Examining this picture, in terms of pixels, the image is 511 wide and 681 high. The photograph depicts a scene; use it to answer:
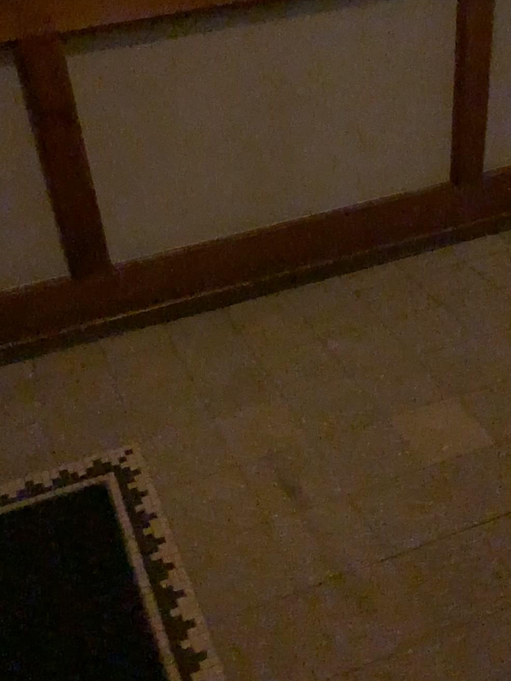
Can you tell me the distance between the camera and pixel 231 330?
249 cm

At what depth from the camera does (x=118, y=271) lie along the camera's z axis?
248cm

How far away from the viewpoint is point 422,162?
2671 mm

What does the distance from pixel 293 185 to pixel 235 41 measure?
482 millimetres

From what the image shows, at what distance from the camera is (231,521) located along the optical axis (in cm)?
186

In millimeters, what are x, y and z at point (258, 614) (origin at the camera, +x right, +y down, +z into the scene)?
(7, 540, 1645)

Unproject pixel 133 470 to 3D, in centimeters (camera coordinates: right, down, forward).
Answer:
(-29, 31, 202)

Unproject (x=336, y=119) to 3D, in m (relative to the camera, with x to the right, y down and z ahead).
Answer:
(0.25, -0.67, 2.49)

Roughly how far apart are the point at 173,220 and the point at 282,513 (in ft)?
3.31

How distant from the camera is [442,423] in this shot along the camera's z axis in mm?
2059

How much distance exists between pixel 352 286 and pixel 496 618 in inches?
50.4

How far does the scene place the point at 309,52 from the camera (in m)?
2.35

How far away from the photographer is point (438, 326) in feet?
7.93

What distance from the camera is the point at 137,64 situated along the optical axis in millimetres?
2200

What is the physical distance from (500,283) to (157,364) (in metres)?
1.10

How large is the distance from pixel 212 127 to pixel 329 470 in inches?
41.2

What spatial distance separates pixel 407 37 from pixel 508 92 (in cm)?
44

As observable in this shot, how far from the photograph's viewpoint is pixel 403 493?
1876 mm
